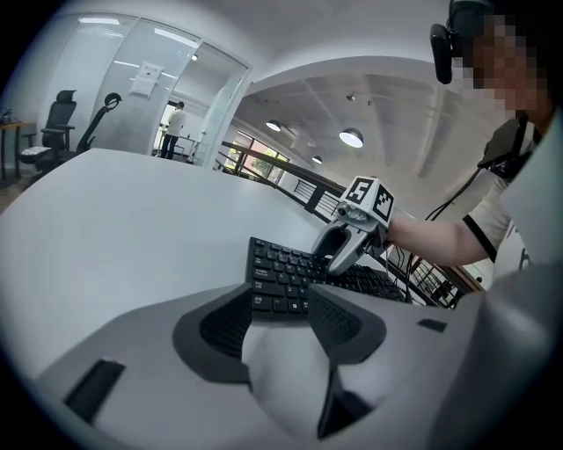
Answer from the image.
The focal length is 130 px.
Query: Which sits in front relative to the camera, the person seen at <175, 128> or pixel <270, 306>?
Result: pixel <270, 306>
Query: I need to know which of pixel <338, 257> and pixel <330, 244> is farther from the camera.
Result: pixel <330, 244>
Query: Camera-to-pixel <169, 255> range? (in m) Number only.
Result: 0.14
